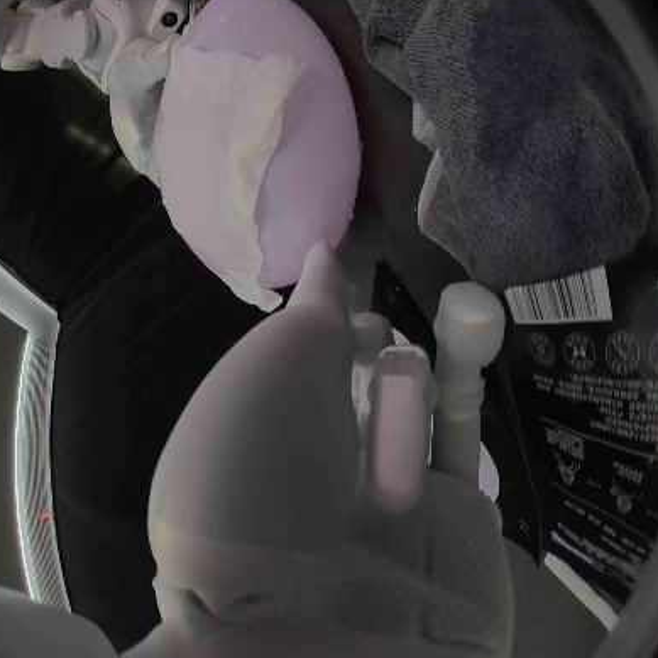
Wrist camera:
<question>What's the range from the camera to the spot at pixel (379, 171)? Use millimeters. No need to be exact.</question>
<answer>161</answer>
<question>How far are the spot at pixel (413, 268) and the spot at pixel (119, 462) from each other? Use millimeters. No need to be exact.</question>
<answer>975</answer>
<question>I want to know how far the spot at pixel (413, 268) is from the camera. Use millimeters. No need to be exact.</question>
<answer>177</answer>
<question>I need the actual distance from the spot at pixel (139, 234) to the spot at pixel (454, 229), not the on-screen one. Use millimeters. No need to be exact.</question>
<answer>1427</answer>
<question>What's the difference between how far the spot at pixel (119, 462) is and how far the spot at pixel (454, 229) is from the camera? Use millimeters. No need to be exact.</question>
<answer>431</answer>
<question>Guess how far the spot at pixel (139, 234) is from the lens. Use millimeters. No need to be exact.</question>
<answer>943</answer>
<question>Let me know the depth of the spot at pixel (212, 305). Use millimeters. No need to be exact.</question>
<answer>737</answer>
